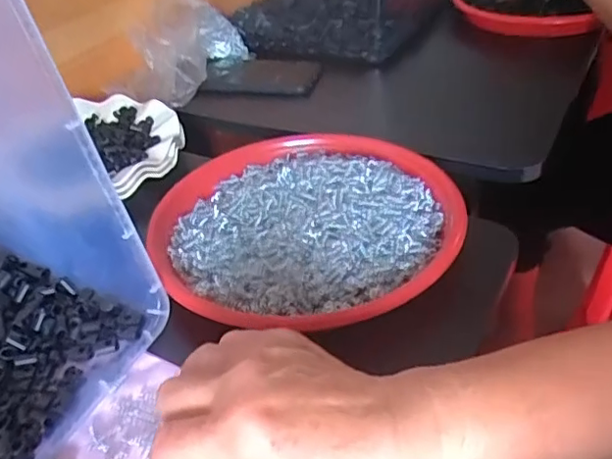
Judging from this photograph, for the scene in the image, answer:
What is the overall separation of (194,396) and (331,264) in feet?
0.564

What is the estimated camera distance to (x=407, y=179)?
47.8 cm

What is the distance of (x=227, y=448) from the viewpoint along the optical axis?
0.240m

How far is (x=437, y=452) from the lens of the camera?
25.8 cm

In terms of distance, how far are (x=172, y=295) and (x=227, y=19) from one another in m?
0.490

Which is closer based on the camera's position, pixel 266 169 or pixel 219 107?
pixel 266 169

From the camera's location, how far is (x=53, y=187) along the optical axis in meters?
0.374

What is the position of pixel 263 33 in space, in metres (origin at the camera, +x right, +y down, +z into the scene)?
(-0.057, -0.262, 0.792)

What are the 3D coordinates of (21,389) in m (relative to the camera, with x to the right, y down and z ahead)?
(-0.174, 0.098, 0.361)

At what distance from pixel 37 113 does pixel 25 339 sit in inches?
5.80

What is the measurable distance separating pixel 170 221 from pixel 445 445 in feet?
0.971

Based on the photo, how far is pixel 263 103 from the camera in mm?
733

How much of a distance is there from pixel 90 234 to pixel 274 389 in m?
0.202

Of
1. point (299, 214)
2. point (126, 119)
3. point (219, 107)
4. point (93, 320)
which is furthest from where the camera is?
point (219, 107)

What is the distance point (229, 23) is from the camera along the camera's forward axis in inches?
30.27

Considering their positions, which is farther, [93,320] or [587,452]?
[93,320]

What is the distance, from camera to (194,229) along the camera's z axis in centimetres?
47.4

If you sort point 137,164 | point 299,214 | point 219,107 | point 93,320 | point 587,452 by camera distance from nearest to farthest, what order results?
1. point 587,452
2. point 93,320
3. point 299,214
4. point 137,164
5. point 219,107

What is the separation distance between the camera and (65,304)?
40.8 centimetres

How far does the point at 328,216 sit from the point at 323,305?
8.0 cm

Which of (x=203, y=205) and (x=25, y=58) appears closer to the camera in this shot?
(x=25, y=58)

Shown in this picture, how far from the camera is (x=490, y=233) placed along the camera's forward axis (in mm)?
464

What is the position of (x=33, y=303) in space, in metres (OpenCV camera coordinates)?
(-0.183, 0.050, 0.398)
